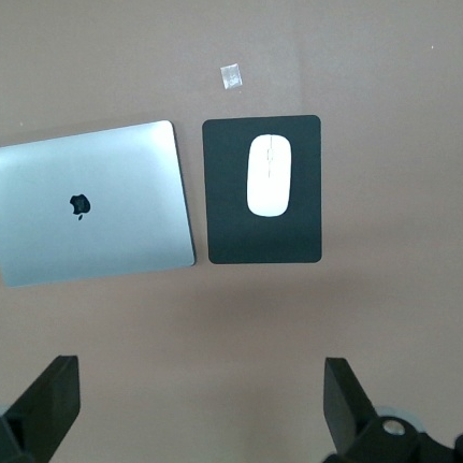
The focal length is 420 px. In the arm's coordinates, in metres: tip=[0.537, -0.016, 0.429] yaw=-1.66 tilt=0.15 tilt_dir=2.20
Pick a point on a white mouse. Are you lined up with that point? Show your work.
White mouse: pixel (270, 150)
Going straight down, the gripper lands at: (255, 197)
Offset right in the image ≈ 0.021 m
Offset up in the image ≈ 0.064 m
Image right, in the arm's axes = (cos(yaw), sin(yaw)) = (cos(-1.66), sin(-1.66)) = (-0.089, -0.996)
Image up, in the arm's axes = (-sin(yaw), cos(yaw)) = (0.996, -0.089)
Move = offset right · image right + offset up · image up = 0.021 · (-0.089, -0.996) + 0.064 · (0.996, -0.089) = (0.062, -0.027) m
New position = tip + move = (0.537, -0.016) + (0.062, -0.027) = (0.599, -0.043) m
Distance to move = √(0.062² + (-0.027)²) = 0.068 m
Lined up (within 0.02 m)? 0.068 ≥ 0.02, so no
